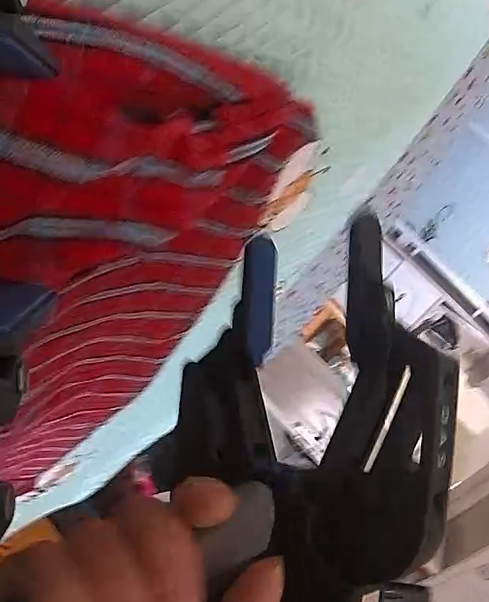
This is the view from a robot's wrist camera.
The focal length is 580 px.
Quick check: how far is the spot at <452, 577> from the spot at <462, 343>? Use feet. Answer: 4.1 feet
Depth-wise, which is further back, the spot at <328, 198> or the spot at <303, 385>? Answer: the spot at <303, 385>
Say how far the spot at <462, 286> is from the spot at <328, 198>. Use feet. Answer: 5.9 feet
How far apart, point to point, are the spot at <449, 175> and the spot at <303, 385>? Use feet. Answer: 4.5 feet
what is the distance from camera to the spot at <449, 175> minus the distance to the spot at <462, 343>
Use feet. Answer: -1.1 feet
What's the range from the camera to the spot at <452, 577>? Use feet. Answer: 8.6 feet
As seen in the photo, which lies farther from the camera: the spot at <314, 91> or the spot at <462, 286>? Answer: the spot at <462, 286>
